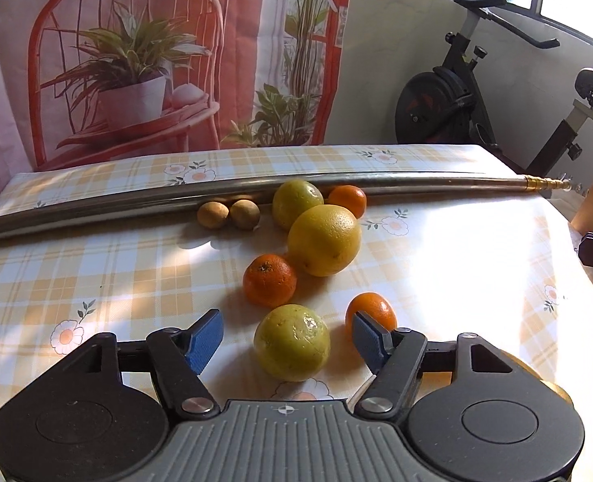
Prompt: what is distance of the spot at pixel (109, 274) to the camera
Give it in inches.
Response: around 8.7 inches

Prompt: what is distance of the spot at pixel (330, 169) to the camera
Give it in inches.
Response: around 15.3 inches

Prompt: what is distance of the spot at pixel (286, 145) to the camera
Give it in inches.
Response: around 35.9 inches

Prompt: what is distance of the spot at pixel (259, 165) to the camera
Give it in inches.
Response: around 14.8 inches

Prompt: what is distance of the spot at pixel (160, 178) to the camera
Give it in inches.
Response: around 13.1 inches

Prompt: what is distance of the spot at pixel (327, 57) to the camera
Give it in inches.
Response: around 32.6 inches

